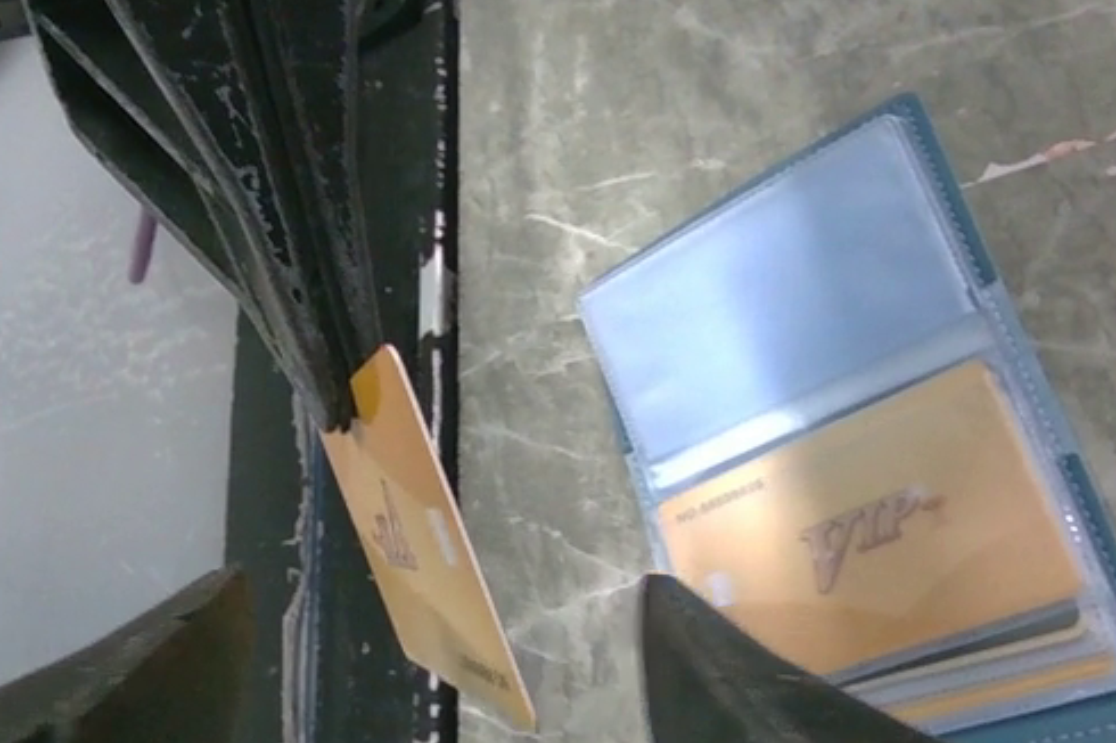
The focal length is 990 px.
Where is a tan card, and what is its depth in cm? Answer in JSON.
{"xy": [877, 541], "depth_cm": 22.0}
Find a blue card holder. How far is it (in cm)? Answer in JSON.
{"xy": [816, 295], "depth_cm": 24.1}
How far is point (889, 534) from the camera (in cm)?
21.9
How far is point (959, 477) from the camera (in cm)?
21.1
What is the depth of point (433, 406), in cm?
34.1
